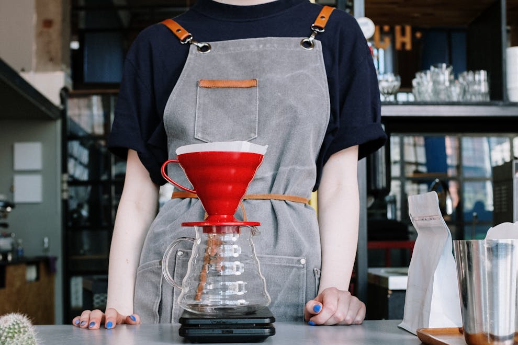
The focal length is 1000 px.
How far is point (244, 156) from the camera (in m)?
1.386
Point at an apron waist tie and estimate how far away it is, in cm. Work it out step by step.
Location: (248, 197)
Opposite edges: (172, 197), (310, 201)
Apparent size = sqrt((310 - 172)**2 + (201 - 197)**2) = 138 px
Physical size ~ 24.8 cm
Distance from the camera = focal length * physical size / apparent size = 1000 * 24.8 / 138 = 179.7 cm
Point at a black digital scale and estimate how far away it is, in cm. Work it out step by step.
Location: (227, 326)
Opposite edges: (179, 329), (272, 325)
Apparent size = sqrt((272 - 179)**2 + (329 - 325)**2) = 93 px
Physical size ~ 12.6 cm
Distance from the camera = focal length * physical size / apparent size = 1000 * 12.6 / 93 = 135.5 cm
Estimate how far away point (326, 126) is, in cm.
184.5
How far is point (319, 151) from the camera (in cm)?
186.4
